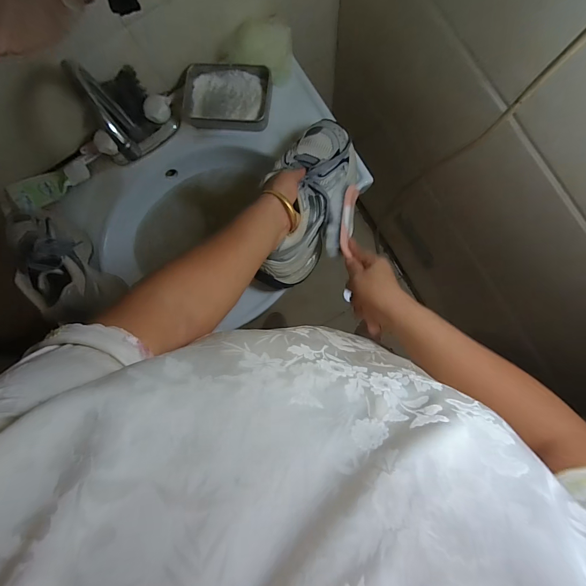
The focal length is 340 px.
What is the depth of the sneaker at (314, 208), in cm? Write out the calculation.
Edge pixels: (325, 119), (284, 288)
Actual size parallel to the image plane ≈ 25.6 cm
Size in pixels = sqrt((325 - 284)^2 + (288 - 119)^2) = 174 px
Depth = focal length * actual size / size in pixels = 340 * 25.6 / 174 = 50.0 cm
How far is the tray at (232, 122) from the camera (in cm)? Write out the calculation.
Edge pixels: (182, 97), (271, 97)
Actual size parallel to the image plane ≈ 15.1 cm
Size in pixels = 271 - 182 = 89 px
Depth = focal length * actual size / size in pixels = 340 * 15.1 / 89 = 57.7 cm
